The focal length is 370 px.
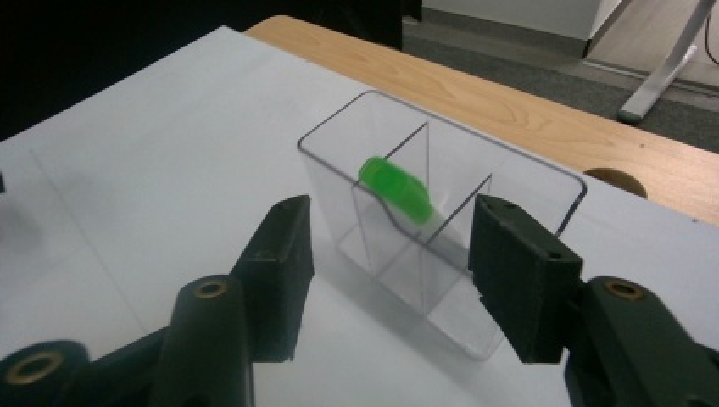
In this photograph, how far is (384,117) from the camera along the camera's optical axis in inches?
8.74

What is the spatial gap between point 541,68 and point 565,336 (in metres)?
1.607

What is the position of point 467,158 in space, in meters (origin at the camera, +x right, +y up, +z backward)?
(0.058, 0.024, -0.196)

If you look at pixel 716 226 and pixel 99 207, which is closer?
pixel 716 226

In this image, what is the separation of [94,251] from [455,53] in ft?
5.179

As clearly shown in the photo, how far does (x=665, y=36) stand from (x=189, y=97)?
5.868 feet

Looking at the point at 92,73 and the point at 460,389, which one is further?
the point at 92,73

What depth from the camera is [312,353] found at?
225 millimetres

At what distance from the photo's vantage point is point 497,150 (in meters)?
0.179

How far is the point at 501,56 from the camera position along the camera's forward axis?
1512mm

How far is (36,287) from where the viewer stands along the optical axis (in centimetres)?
28.8

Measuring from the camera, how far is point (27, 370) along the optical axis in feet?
0.172

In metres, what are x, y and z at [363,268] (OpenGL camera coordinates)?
(0.003, -0.045, -0.254)

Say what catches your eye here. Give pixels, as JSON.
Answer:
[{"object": "clear divided box", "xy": [339, 153]}]

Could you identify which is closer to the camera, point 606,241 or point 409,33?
point 606,241

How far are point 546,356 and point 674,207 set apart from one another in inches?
11.11

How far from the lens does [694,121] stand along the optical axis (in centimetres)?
114.4

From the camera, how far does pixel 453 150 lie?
7.85 inches
